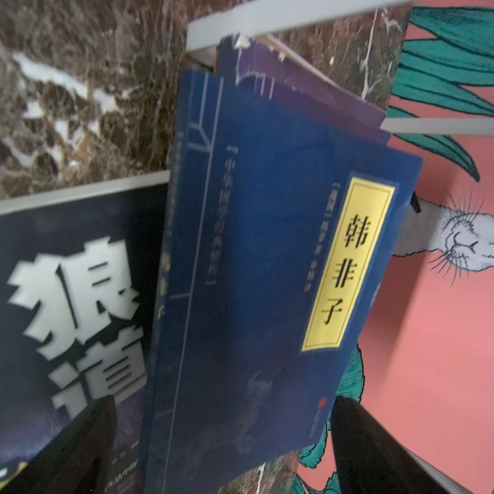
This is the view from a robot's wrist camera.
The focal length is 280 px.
am i left of the yellow label at (348, 265)
Yes.
Robot, how far forward along the approach axis is the yellow label at (348, 265) from your fingertips? (Unit: cm)
7.1 centimetres.
